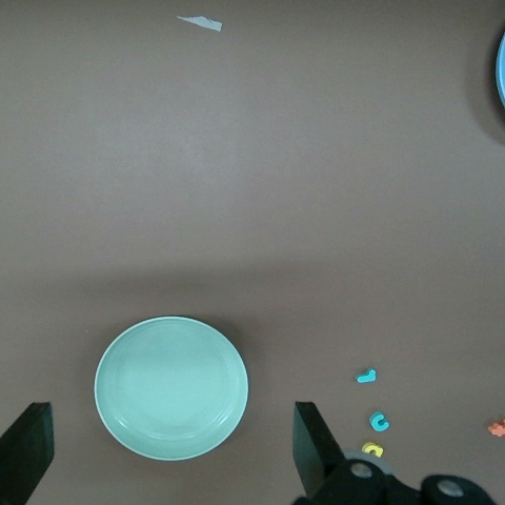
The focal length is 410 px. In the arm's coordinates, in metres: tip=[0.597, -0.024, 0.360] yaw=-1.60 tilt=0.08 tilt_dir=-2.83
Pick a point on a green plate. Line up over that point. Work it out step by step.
Green plate: at (172, 381)
Spot straight below the gripper: (184, 259)
Error right in the picture ≈ -0.020 m
Error up in the picture ≈ -0.166 m
Picture right, in the arm's axes = (cos(yaw), sin(yaw)) = (cos(-1.60), sin(-1.60)) = (-0.029, -1.000)
Picture up, in the arm's axes = (-sin(yaw), cos(yaw)) = (1.000, -0.029)
Move = error right × picture right + error up × picture up = -0.020 × (-0.029, -1.000) + (-0.166) × (1.000, -0.029) = (-0.165, 0.025) m
Target = tip + move = (0.597, -0.024) + (-0.165, 0.025) = (0.432, 0.001) m
Distance to move = √((-0.165)² + 0.025²) = 0.167 m
Already lined up (within 0.02 m)? 0.167 ≥ 0.02, so no
